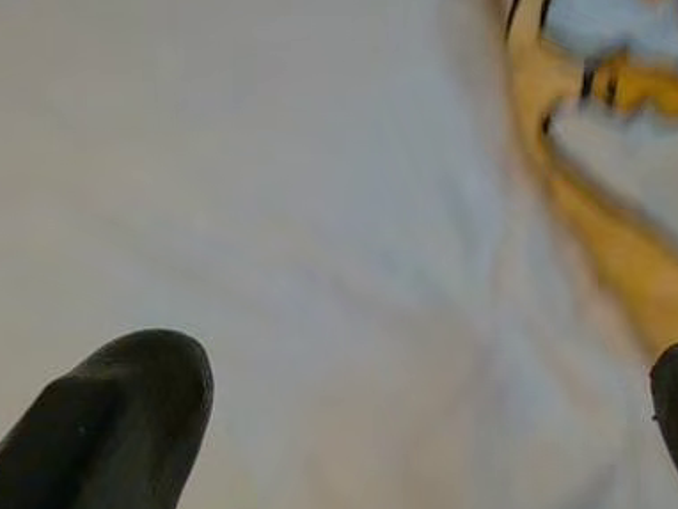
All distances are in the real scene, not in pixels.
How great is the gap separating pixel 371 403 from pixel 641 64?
0.887 feet

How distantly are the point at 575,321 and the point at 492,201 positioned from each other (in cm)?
8.2

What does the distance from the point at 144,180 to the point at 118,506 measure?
1.022 feet

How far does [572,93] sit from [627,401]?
18.6cm

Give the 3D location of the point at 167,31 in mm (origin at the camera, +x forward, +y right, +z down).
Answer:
(481, -108, -142)

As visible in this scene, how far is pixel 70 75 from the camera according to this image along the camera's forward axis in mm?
440

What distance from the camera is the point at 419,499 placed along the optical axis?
248mm

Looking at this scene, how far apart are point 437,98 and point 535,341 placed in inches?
7.19

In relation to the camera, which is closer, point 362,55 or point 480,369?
point 480,369

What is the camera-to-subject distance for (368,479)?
0.253m

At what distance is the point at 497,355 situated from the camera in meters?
0.292

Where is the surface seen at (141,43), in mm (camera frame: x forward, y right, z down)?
(469, -122, -130)

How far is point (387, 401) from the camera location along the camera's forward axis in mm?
275

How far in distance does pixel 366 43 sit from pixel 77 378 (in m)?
0.420

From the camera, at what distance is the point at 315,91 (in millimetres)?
430

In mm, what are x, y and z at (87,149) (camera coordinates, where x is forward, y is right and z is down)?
(386, -128, -53)

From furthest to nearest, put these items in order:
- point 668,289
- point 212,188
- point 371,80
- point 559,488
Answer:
1. point 371,80
2. point 212,188
3. point 668,289
4. point 559,488

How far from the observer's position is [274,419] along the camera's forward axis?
27.0cm

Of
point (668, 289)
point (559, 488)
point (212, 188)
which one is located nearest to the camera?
point (559, 488)

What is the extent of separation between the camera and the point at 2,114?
409 millimetres

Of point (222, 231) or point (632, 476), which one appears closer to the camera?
point (632, 476)

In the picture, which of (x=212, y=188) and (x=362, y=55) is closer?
(x=212, y=188)

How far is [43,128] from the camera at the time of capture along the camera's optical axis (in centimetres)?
40.0
